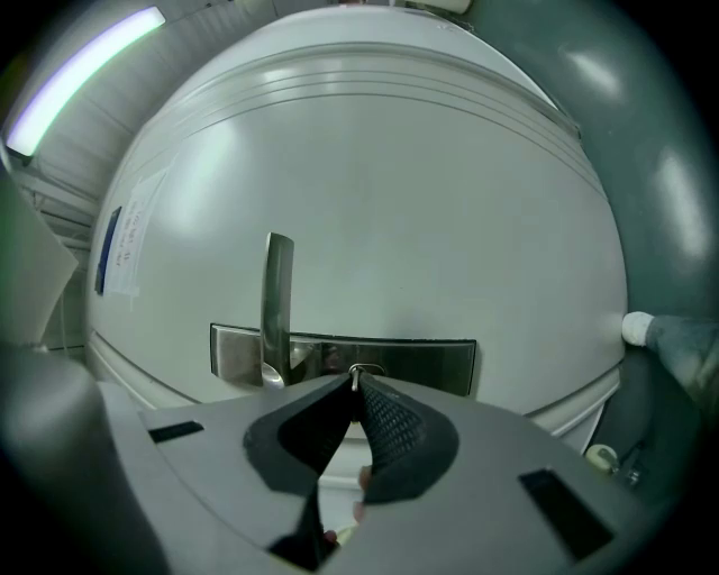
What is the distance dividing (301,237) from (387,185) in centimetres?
12.6

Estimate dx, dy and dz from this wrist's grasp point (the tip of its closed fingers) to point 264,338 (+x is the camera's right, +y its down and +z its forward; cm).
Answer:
(-6.2, -1.8, 0.6)

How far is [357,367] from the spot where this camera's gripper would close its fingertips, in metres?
0.064

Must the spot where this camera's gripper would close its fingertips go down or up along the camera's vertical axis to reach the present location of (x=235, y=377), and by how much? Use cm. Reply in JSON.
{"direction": "down", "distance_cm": 5.2}

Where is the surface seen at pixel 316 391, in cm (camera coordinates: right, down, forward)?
(-2.2, 5.1, 7.8)

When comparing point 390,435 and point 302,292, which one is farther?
point 302,292

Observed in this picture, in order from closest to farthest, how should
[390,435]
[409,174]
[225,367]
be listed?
1. [390,435]
2. [225,367]
3. [409,174]

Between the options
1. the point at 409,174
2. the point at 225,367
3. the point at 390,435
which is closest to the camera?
the point at 390,435

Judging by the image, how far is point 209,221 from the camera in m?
0.196

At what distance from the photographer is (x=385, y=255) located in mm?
186

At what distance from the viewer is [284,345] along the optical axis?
0.396 feet

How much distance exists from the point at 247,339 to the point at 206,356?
8.9 centimetres

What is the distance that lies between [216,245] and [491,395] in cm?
42.1

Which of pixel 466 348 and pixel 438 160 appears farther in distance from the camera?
pixel 438 160

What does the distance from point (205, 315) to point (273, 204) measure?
0.571 ft

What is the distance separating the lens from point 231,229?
194 mm

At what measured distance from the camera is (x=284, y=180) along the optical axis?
0.655 feet

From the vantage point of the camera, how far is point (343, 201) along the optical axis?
194 mm

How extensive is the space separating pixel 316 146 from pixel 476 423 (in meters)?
0.326

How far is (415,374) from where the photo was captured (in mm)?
163

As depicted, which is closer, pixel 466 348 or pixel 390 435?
pixel 390 435

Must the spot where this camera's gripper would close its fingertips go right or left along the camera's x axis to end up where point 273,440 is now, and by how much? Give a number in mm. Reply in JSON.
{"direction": "left", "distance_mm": 20}

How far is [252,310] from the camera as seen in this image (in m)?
0.182

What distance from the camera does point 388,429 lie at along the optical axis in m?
0.069

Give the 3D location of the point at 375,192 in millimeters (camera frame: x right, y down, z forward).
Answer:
(21, -123, 195)

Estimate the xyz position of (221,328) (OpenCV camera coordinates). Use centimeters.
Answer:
(-16.8, 4.6, 17.4)

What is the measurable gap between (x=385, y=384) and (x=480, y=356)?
0.158 meters
